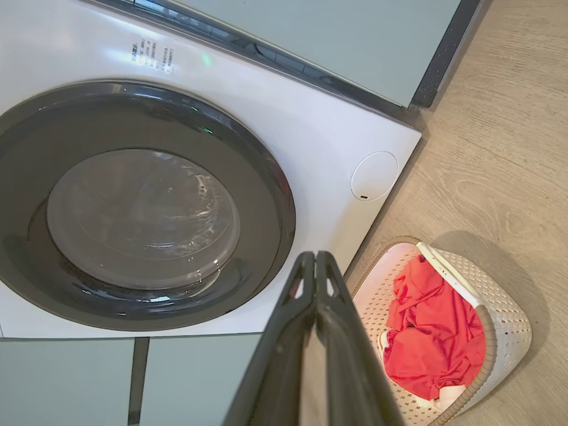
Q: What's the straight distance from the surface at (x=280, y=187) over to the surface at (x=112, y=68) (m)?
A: 0.285
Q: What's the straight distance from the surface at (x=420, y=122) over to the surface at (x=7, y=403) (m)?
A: 1.136
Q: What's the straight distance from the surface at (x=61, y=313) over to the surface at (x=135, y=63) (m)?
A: 0.443
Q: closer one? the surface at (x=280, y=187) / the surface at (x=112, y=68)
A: surface at (x=112, y=68)
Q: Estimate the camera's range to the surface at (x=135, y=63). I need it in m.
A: 0.395
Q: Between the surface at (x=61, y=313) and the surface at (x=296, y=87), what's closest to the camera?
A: surface at (x=296, y=87)
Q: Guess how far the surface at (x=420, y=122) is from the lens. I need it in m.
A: 0.610
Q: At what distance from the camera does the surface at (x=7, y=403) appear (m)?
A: 0.690
